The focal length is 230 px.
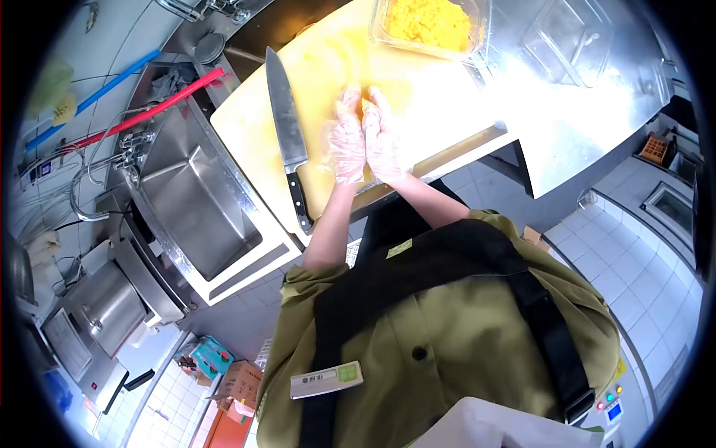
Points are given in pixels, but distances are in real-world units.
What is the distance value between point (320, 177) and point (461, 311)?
333 mm

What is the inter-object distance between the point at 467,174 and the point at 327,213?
1039 millimetres

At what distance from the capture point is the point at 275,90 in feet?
1.141

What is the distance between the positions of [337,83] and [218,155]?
0.974ft

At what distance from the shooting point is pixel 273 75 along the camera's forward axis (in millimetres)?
338

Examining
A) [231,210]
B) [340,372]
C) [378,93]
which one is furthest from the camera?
[231,210]

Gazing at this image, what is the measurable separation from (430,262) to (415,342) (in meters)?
0.080

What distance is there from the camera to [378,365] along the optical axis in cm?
16.8

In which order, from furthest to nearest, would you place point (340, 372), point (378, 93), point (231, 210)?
point (231, 210), point (378, 93), point (340, 372)

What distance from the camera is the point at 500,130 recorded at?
345 mm

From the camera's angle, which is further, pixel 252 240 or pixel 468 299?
pixel 252 240

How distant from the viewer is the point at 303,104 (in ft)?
1.185

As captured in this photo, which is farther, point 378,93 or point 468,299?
point 378,93

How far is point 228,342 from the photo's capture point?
2059mm

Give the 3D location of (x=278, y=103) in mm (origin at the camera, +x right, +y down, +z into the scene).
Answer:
(-150, -222, 359)

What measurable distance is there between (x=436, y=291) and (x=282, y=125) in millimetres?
368

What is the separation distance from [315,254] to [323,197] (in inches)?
5.44

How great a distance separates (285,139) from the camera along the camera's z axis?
0.386m

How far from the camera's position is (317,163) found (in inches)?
16.06

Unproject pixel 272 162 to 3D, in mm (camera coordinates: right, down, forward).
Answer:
(-165, -117, 396)

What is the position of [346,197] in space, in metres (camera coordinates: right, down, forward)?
(-0.023, -0.043, 0.354)

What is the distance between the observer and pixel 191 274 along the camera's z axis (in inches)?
23.91
